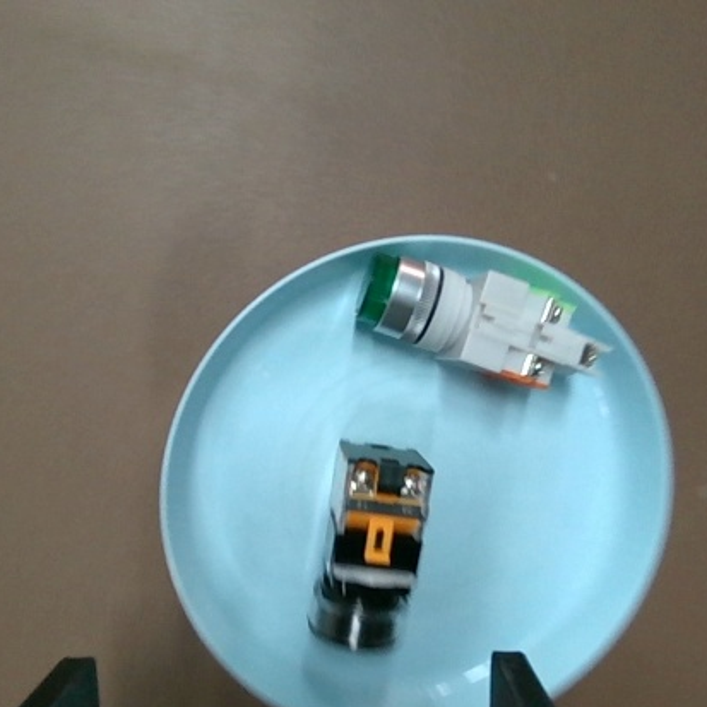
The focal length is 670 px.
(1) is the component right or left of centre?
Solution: right
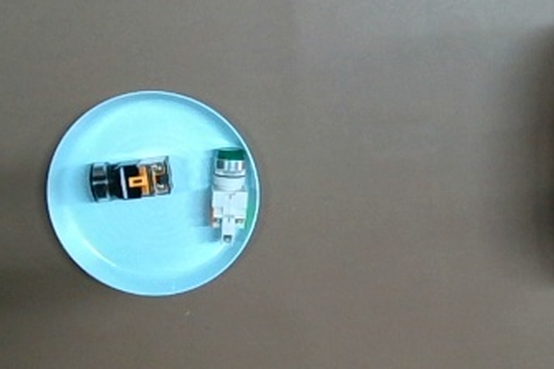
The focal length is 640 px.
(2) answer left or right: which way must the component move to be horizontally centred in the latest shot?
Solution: right
